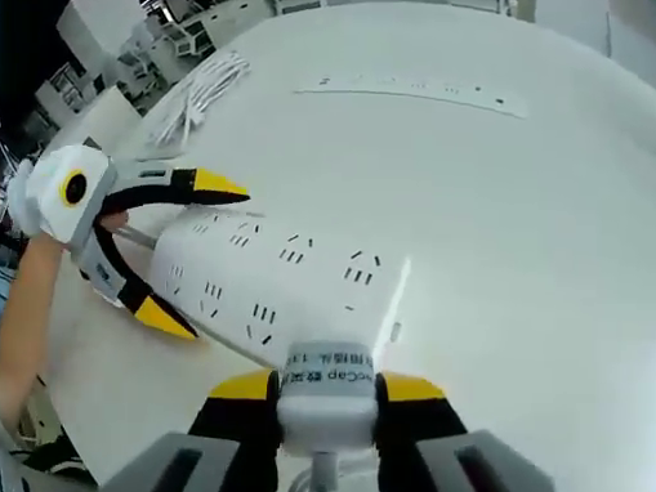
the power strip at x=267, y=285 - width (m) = 0.093
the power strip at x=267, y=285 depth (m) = 0.172
